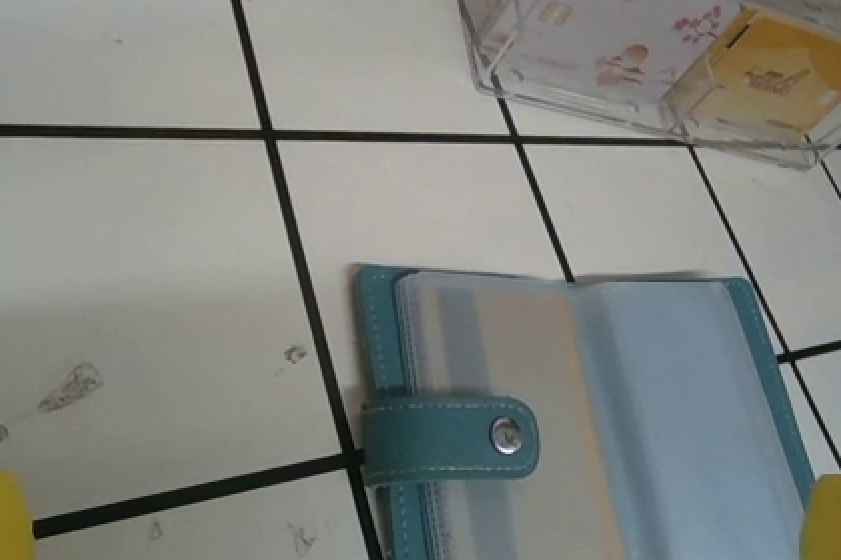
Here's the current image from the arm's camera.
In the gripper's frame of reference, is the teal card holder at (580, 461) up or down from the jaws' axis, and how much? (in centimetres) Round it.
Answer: down 9
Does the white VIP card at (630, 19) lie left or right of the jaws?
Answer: right
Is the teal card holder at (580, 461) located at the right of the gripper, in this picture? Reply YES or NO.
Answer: YES
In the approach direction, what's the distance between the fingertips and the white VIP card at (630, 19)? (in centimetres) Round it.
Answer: 24
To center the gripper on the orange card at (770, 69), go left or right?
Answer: right
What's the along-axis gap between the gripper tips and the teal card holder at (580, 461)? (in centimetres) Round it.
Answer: 10
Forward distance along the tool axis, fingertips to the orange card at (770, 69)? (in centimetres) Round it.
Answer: 27
